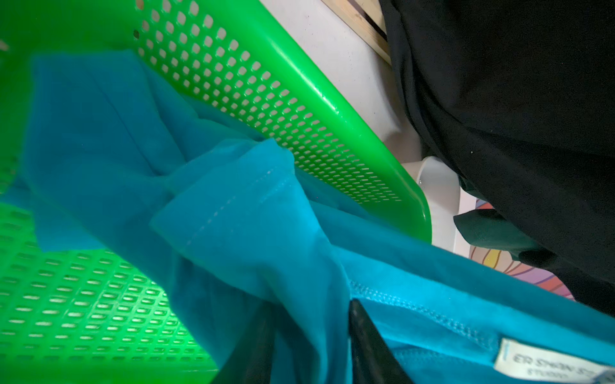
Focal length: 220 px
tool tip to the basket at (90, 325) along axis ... 29 mm
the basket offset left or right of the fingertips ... left: 150 mm
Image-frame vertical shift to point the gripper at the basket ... down
